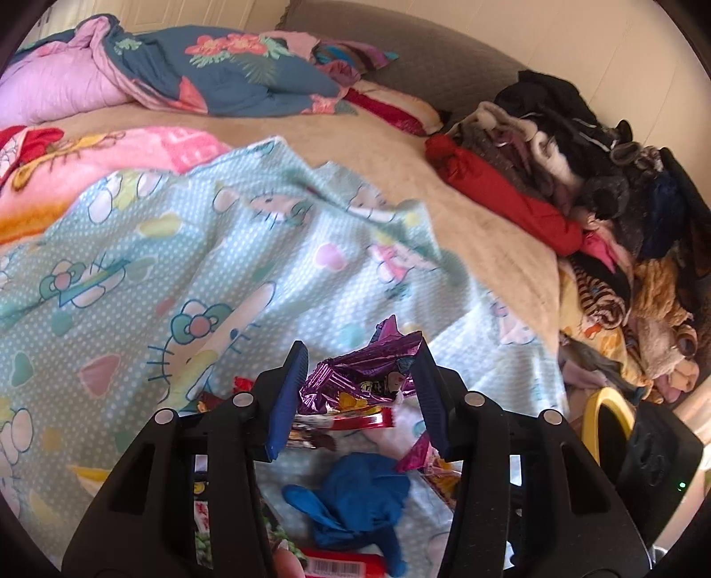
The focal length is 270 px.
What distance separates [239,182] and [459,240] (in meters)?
0.341

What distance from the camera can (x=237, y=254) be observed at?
19.8cm

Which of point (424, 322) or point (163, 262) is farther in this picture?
point (424, 322)

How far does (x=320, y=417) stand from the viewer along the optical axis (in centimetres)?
15.0

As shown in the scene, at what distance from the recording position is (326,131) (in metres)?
0.589

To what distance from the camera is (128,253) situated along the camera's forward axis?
0.161 meters

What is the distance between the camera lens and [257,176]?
0.996 feet

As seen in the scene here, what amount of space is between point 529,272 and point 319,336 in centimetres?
44.9

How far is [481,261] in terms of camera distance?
0.407m

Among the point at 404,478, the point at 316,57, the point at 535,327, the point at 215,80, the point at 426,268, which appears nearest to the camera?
the point at 404,478

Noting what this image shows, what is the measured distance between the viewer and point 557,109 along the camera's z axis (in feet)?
2.055

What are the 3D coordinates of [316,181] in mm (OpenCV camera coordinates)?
(-45, -119, 303)

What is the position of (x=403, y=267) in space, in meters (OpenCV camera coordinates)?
(0.051, -0.016, 0.285)

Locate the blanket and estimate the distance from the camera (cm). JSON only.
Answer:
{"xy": [187, 231], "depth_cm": 19.0}

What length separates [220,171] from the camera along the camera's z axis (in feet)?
0.921

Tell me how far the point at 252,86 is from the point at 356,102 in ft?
2.037

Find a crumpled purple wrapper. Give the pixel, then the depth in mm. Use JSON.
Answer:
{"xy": [369, 369], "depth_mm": 119}

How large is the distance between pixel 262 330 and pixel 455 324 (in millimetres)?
168

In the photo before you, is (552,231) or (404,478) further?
(552,231)
